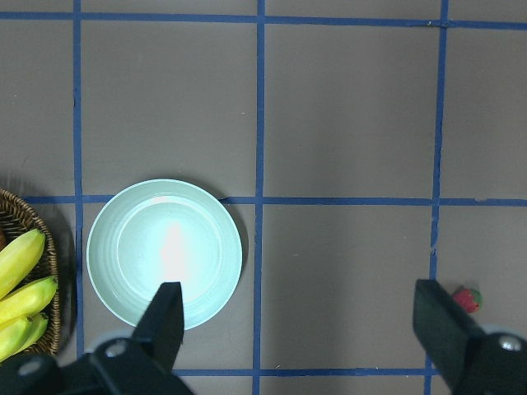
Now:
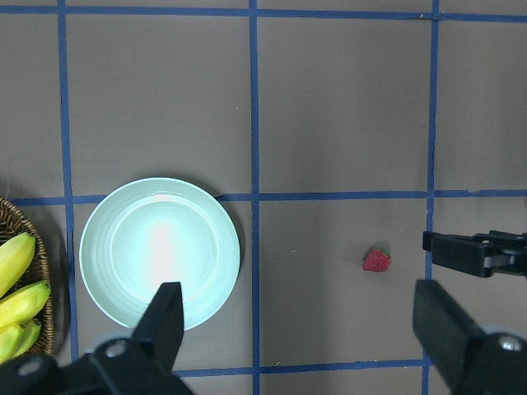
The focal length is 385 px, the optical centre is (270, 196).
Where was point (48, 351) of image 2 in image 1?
[54, 345]
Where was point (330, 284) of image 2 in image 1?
[332, 289]
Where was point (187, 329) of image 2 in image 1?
[188, 329]
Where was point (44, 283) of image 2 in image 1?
[51, 278]
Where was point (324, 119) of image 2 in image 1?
[329, 125]
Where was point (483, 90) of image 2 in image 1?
[492, 98]
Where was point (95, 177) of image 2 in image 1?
[104, 177]
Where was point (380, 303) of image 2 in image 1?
[382, 310]
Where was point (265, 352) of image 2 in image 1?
[265, 355]
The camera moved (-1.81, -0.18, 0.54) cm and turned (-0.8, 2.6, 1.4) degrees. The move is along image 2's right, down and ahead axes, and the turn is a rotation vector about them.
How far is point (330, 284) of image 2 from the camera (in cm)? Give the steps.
In image 1: (332, 289)
Lens distortion: small
With the camera's turn undone = (332, 289) rotated by (0.8, -2.6, -1.4) degrees = (316, 281)
Parallax in x = 316 - 330 = -14 px
Pixels from centre = 316 - 270 = 46 px
Depth = (focal length * move right - pixels from centre * move ahead) / parallax = (385 * (-1.81) - 46 * 0.54) / (-14) = (-696.85 - 24.84) / (-14) = -721.69 / (-14) = 51.5 cm
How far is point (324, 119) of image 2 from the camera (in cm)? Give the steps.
In image 1: (329, 125)
Lens distortion: small
With the camera's turn undone = (329, 125) rotated by (0.8, -2.6, -1.4) degrees = (310, 119)
Parallax in x = 310 - 324 = -14 px
Pixels from centre = 310 - 270 = 40 px
Depth = (focal length * move right - pixels from centre * move ahead) / parallax = (385 * (-1.81) - 40 * 0.54) / (-14) = (-696.85 - 21.6) / (-14) = -718.45 / (-14) = 51.3 cm
